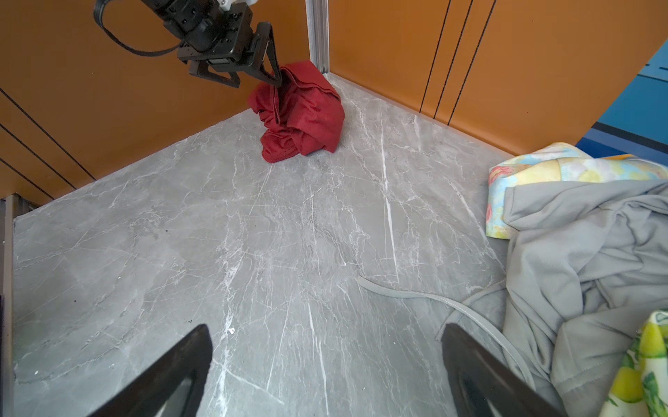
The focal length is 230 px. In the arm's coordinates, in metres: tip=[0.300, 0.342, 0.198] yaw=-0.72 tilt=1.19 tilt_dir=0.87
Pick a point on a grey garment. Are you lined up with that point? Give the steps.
Grey garment: at (588, 267)
Where the gripper would land if it went straight down: (333, 386)
Offset right in the image ≈ 0.261 m
Offset up in the image ≈ 0.083 m
Image right, in the arm's axes = (cos(yaw), sin(yaw)) = (cos(-0.72), sin(-0.72)) = (0.752, -0.659)
Image up, in the arm's axes = (-sin(yaw), cos(yaw)) = (0.659, 0.752)
Move = offset right × image right + offset up × image up = 0.261 × (0.752, -0.659) + 0.083 × (0.659, 0.752) = (0.251, -0.110) m
Goal = tip + move = (0.300, 0.342) + (0.251, -0.110) = (0.551, 0.232) m
Length of the move = √(0.251² + (-0.110)²) = 0.274 m
Lined up (within 0.02 m)? 0.274 ≥ 0.02, so no
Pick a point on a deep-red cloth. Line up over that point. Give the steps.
Deep-red cloth: at (300, 109)
Where the gripper would land if it went straight down: (333, 386)
Offset right in the image ≈ -0.044 m
Offset up in the image ≈ 0.346 m
Image right, in the arm's axes = (cos(yaw), sin(yaw)) = (cos(-0.72), sin(-0.72)) = (0.752, -0.659)
Image up, in the arm's axes = (-sin(yaw), cos(yaw)) = (0.659, 0.752)
Move = offset right × image right + offset up × image up = -0.044 × (0.752, -0.659) + 0.346 × (0.659, 0.752) = (0.195, 0.289) m
Goal = tip + move = (0.300, 0.342) + (0.195, 0.289) = (0.495, 0.631) m
Length of the move = √(0.195² + 0.289²) = 0.349 m
Lined up before moving (within 0.02 m)? 0.349 ≥ 0.02, so no
